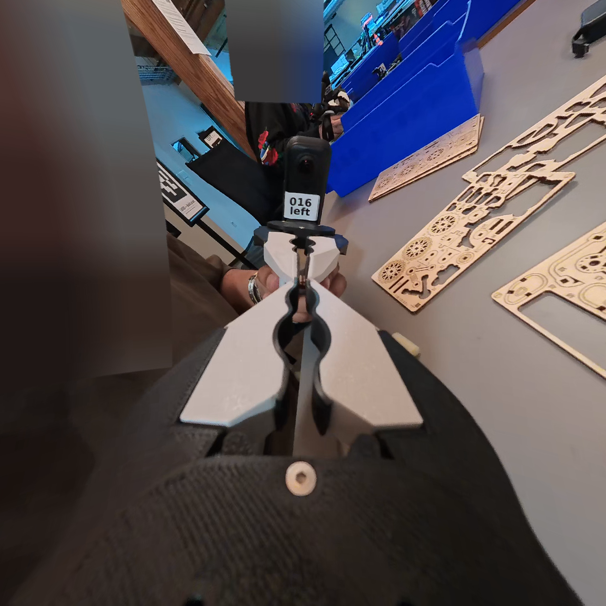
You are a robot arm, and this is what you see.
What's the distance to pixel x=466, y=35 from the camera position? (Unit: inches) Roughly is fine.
~14 inches

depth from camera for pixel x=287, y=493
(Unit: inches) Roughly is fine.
~2 inches

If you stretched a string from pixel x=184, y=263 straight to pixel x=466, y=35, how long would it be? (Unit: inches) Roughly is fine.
~20 inches

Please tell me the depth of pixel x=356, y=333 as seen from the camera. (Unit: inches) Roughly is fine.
~4 inches

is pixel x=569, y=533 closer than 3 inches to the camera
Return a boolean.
false

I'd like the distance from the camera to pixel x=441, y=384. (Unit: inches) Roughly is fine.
~3 inches

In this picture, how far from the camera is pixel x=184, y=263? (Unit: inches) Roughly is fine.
~14 inches

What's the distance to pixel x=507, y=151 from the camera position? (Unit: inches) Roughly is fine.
~11 inches

